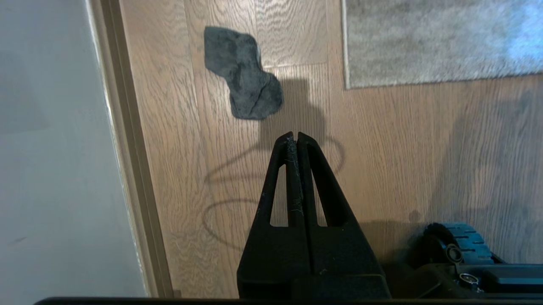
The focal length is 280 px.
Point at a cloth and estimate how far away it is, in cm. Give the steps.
Location: (243, 76)
Opposite edges: (215, 26), (266, 117)
Apparent size = sqrt((266 - 215)**2 + (117 - 26)**2) = 104 px
Physical size ~ 17.9 cm
Depth = focal length * physical size / apparent size = 280 * 17.9 / 104 = 48.2 cm
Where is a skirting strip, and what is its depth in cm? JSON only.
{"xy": [127, 148], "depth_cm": 49.3}
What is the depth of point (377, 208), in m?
0.583
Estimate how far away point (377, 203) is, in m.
0.581
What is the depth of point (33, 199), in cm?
31.8
